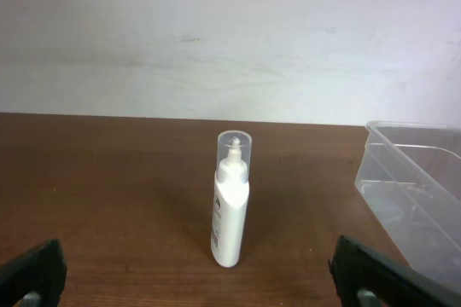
I need to know whether the container at [414, 183] is less than 200 millimetres from the hand's fingertips. Return a boolean.
Answer:
False
the bottle at [231, 186] less than 330 millimetres from the end effector fingertips
Return a boolean.
Answer:
True
